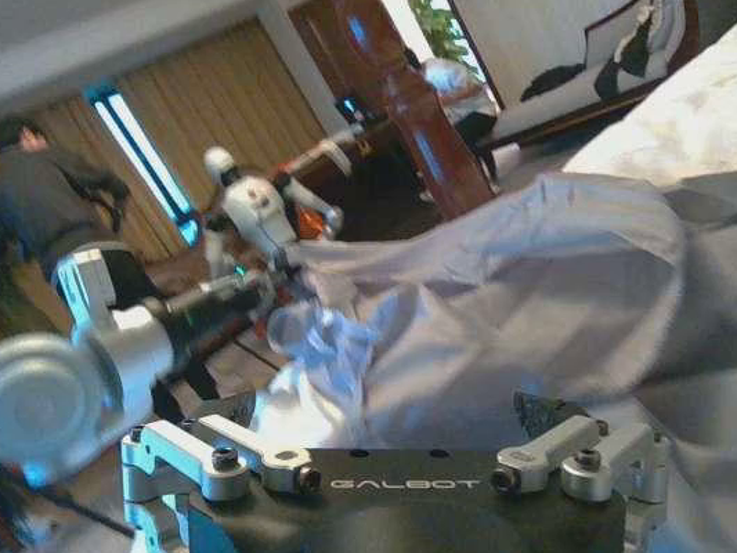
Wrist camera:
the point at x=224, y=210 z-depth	2.676 m
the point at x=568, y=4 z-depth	3.698 m
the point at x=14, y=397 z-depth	0.374 m
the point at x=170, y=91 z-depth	4.930 m
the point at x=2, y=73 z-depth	3.650 m
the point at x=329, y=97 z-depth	4.960 m
